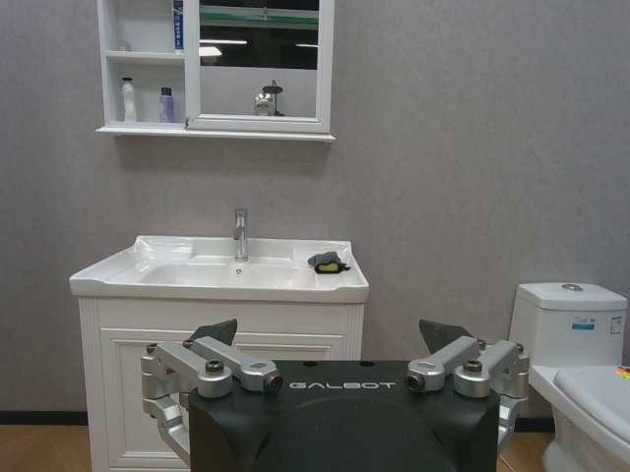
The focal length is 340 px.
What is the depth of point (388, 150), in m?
1.248
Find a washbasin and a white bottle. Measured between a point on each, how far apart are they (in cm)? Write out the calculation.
Washbasin: pixel (162, 265), depth: about 114.5 cm
White bottle: pixel (128, 90), depth: about 112.3 cm
Difference in the image plane: about 59.8 cm
Depth difference = 114.5 - 112.3 = 2.2 cm
Total distance = sqrt(difference in the image plane^2 + depth difference^2) = sqrt(59.8^2 + 2.2^2) = 59.8 cm
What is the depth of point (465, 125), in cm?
123.5
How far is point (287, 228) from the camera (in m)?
1.285
